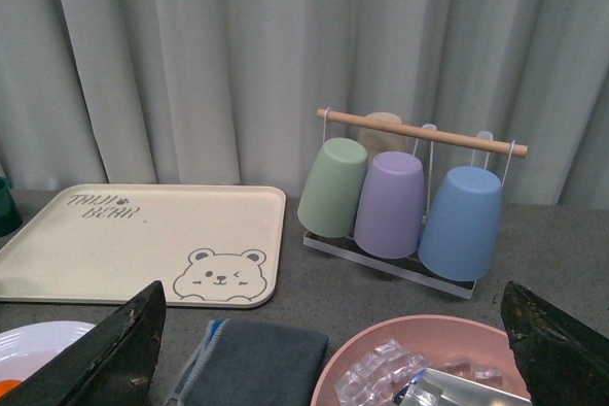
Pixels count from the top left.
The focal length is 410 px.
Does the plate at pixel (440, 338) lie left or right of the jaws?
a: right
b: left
a: right
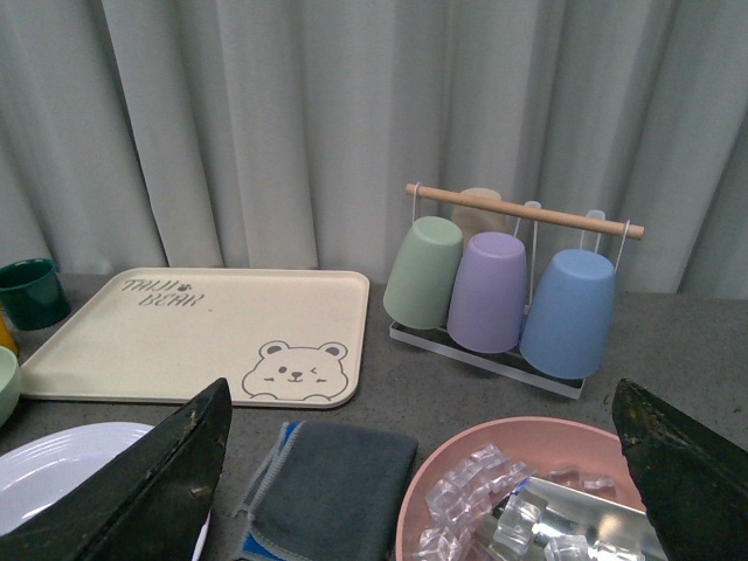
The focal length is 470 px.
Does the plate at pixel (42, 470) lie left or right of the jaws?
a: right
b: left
b: left
